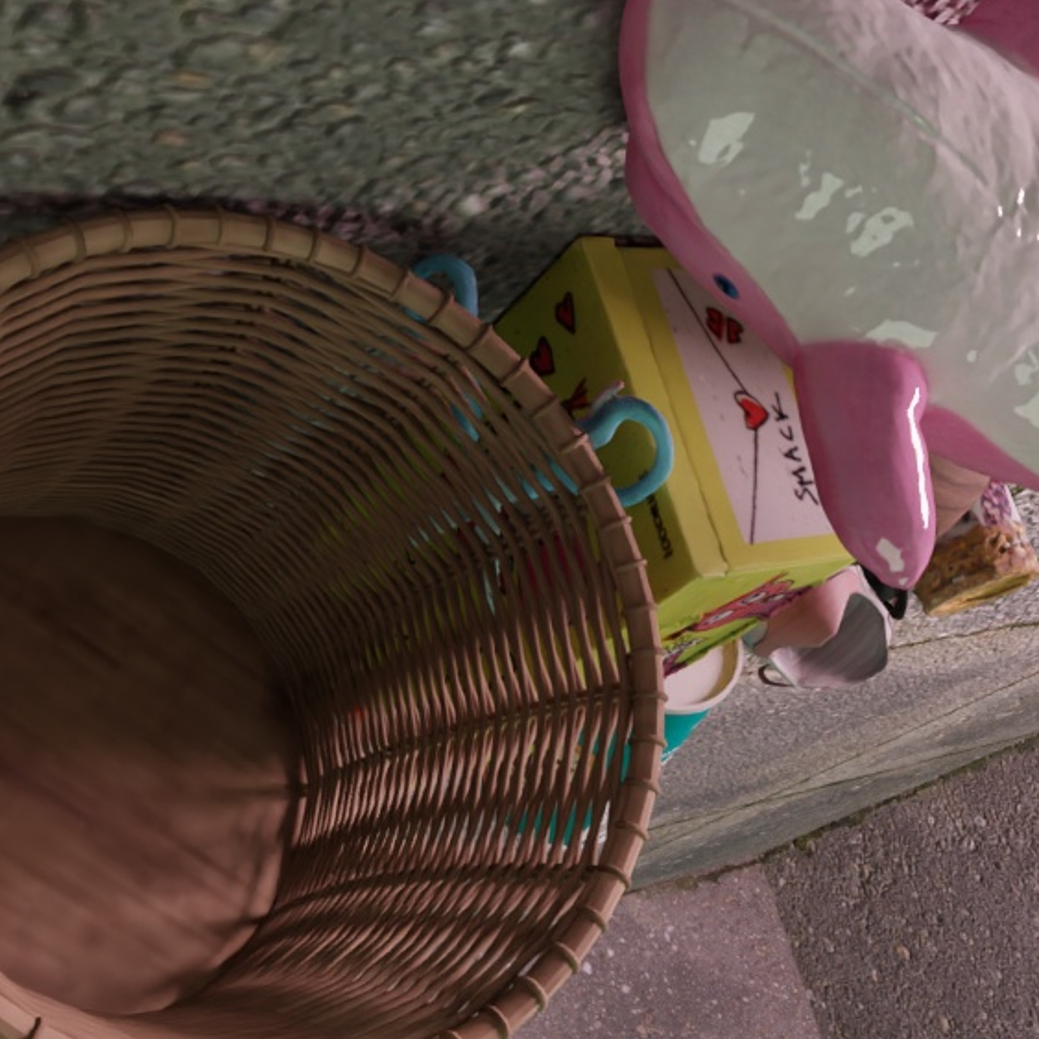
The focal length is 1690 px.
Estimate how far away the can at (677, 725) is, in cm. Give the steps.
Endpoints: (533, 839), (742, 648)
Actual span ~ 15.2 cm
Span in pixels = sqrt((742 - 533)**2 + (839 - 648)**2) = 283 px
Distance = focal length * actual span / span in pixels = 1690 * 15.2 / 283 = 90.8 cm
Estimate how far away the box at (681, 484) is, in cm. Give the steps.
Endpoints: (566, 247), (737, 676)
Actual span ~ 16.6 cm
Span in pixels = sqrt((737 - 566)**2 + (676 - 247)**2) = 462 px
Distance = focal length * actual span / span in pixels = 1690 * 16.6 / 462 = 60.7 cm
